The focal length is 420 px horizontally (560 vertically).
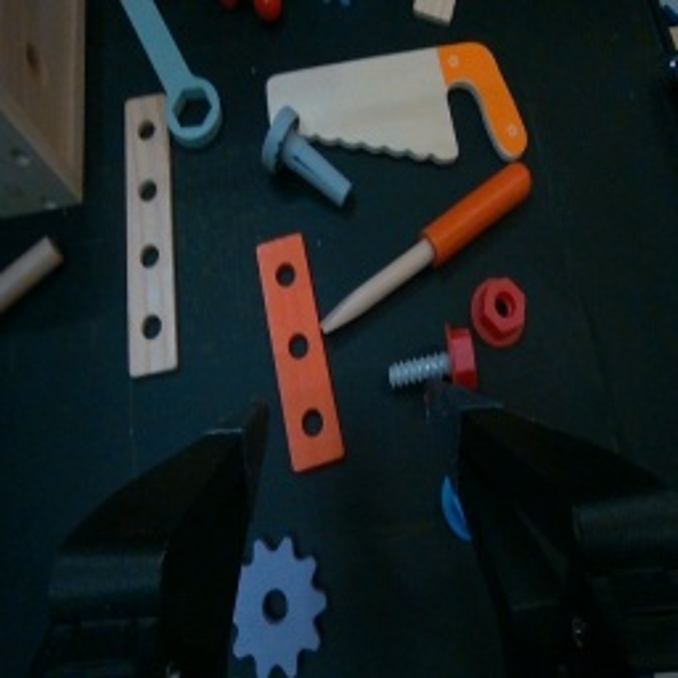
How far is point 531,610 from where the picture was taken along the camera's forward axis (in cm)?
10.0

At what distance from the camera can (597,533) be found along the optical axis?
0.071 meters

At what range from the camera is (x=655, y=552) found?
7.2 centimetres

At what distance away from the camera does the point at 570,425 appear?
9.50 inches

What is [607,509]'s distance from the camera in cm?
7.3

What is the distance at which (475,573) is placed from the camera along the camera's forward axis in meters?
0.225

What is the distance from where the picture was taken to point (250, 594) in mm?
219

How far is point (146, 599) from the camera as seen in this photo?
0.225 ft

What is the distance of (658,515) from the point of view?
2.85 inches
